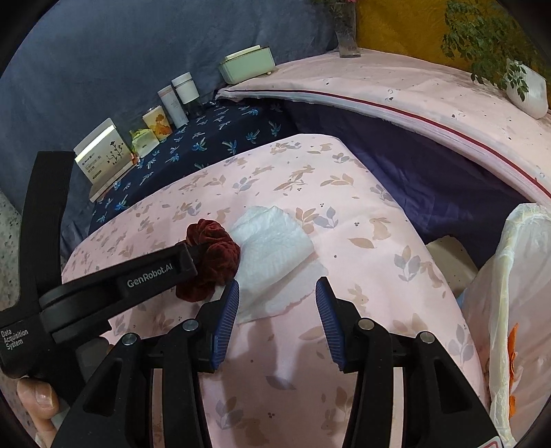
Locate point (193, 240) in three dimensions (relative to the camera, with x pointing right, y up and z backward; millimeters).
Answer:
(-74, -8, -179)

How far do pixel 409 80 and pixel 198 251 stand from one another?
0.524 metres

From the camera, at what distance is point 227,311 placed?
9.3 cm

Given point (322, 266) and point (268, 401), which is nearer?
point (268, 401)

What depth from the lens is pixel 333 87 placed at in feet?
1.057

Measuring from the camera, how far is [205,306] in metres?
0.092

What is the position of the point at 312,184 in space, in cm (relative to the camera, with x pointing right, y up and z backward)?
(3.7, 4.9, -21.7)

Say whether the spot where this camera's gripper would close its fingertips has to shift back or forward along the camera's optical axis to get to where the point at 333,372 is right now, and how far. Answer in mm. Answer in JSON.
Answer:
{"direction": "back", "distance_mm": 21}

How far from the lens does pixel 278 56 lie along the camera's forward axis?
740 millimetres

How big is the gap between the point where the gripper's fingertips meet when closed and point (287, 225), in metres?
0.055

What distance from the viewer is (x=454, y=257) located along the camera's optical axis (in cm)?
32.7

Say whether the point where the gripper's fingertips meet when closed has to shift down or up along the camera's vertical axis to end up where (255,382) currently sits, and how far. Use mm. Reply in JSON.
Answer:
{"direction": "down", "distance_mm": 64}

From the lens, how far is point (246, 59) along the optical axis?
0.568 metres

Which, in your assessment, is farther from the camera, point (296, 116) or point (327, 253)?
point (296, 116)

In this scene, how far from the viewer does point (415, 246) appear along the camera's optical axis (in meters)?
0.140

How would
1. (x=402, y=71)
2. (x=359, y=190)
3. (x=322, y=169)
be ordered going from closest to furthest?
(x=359, y=190) < (x=322, y=169) < (x=402, y=71)

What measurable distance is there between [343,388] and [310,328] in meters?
0.048

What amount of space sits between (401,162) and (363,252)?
429 mm

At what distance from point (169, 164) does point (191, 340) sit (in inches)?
21.14

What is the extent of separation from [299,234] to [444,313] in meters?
0.122

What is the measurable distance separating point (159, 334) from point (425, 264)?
0.230m

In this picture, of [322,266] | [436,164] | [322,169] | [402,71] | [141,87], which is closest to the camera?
[322,266]

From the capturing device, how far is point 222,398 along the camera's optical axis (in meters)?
0.112

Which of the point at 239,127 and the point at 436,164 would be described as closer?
the point at 436,164

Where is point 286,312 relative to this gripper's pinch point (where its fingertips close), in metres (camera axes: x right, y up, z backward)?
(0.006, -0.021, -0.015)

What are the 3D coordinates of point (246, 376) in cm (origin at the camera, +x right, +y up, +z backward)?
(-2.1, -9.9, -12.1)

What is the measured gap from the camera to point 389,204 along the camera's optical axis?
0.176m
